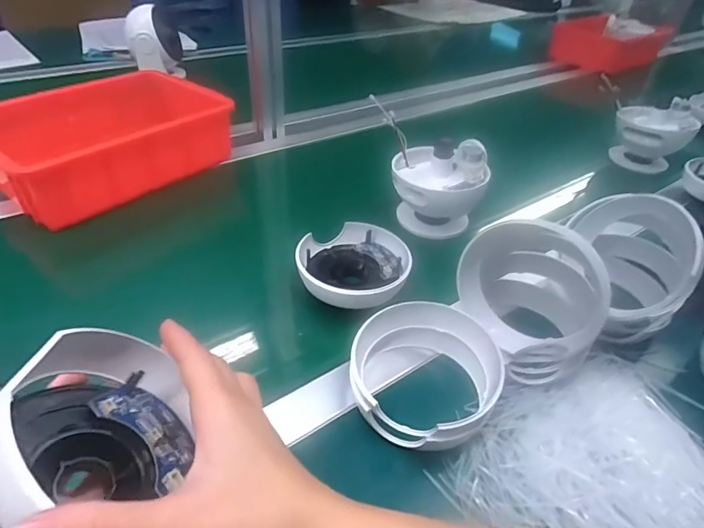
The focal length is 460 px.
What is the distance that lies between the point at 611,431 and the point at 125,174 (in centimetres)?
56.6

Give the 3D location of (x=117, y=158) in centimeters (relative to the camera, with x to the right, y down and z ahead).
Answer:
(-27.4, -12.3, 53.3)

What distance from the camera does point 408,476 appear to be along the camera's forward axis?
33.9 centimetres

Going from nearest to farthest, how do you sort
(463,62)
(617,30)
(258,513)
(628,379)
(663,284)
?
(258,513)
(628,379)
(663,284)
(617,30)
(463,62)

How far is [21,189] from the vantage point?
0.501m

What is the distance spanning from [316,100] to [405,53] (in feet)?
1.407

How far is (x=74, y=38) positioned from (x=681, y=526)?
4.483ft

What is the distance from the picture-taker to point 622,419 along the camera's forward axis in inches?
14.46

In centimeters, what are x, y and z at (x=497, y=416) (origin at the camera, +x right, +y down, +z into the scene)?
(11.9, 12.5, 37.4)

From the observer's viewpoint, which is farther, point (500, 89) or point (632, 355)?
point (500, 89)

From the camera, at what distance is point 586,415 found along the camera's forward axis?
370 mm

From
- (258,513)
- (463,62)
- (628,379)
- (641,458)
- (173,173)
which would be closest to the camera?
(258,513)

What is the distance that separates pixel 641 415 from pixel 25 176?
2.058ft

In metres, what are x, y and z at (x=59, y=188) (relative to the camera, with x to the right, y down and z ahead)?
(-0.318, -0.082, 0.497)

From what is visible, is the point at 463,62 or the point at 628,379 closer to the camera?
the point at 628,379

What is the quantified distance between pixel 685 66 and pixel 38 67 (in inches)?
59.72

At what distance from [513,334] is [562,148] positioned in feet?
1.981

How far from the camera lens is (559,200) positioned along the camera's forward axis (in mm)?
897

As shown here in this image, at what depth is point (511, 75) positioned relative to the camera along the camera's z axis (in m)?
1.303

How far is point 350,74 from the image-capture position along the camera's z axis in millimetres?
1954

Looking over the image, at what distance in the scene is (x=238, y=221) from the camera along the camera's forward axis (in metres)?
0.828

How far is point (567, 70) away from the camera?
1193 mm

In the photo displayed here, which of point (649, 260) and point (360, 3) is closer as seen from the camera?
point (649, 260)
